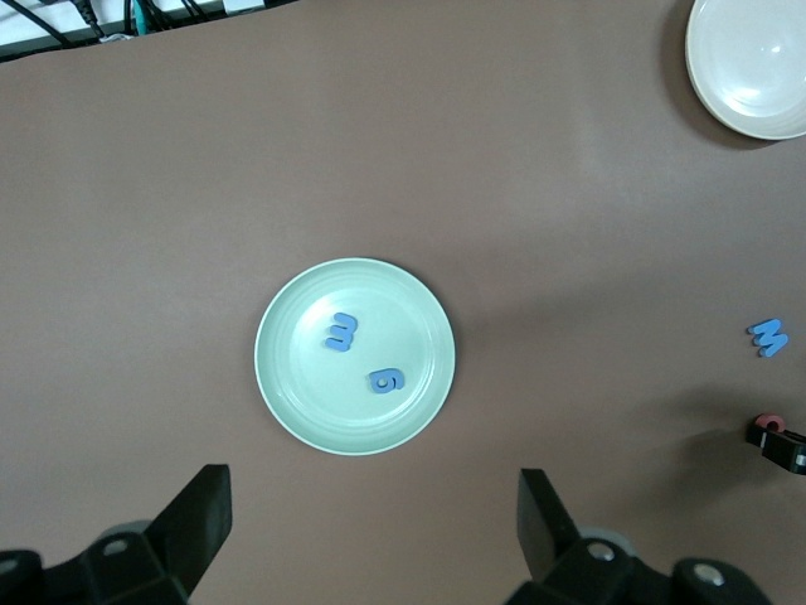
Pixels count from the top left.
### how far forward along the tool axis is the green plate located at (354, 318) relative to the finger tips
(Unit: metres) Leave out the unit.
0.341

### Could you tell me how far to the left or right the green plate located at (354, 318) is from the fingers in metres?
left by 0.044

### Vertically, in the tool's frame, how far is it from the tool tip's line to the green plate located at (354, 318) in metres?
up by 0.022

